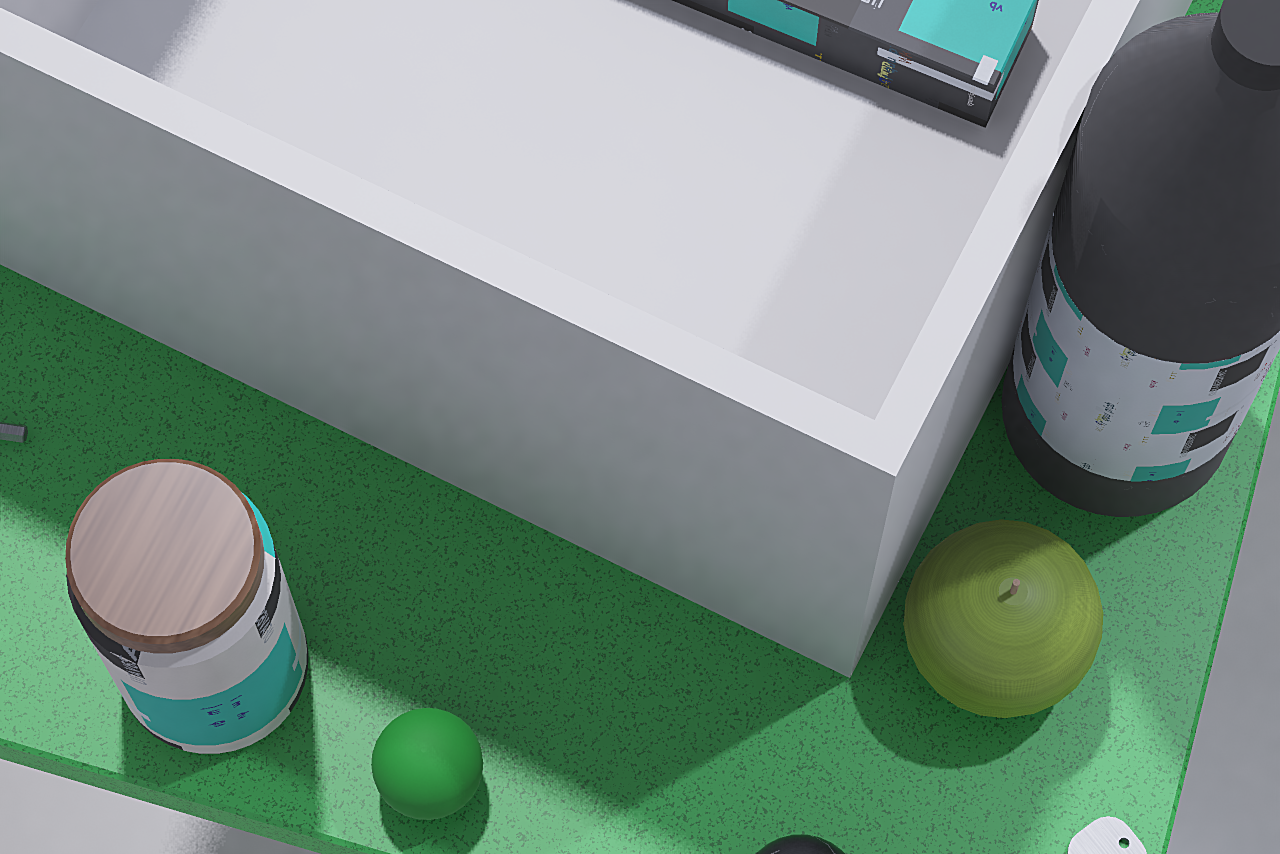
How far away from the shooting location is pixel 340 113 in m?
1.226

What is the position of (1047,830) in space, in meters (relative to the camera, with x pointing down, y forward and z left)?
(0.145, 1.129, -0.147)

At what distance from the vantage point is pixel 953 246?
120.6 cm

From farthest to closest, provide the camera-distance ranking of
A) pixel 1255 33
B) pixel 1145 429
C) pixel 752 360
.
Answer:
pixel 752 360 → pixel 1145 429 → pixel 1255 33

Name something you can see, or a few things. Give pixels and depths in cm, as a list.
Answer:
- jar (187, 605): 101.5 cm

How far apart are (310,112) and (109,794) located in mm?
748

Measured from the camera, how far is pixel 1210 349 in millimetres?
1014

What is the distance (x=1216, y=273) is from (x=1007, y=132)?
10.91 inches

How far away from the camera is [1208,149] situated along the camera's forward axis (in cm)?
92.7

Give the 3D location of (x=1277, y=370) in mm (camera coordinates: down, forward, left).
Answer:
(-21, 1191, -242)

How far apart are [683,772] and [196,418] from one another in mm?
229

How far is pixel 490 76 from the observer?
1.232 m

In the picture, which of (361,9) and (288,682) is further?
(361,9)

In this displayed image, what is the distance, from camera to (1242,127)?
36.15 inches

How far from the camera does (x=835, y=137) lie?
1222 millimetres

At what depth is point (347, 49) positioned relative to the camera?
48.66 inches

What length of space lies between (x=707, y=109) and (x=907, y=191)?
0.279 feet
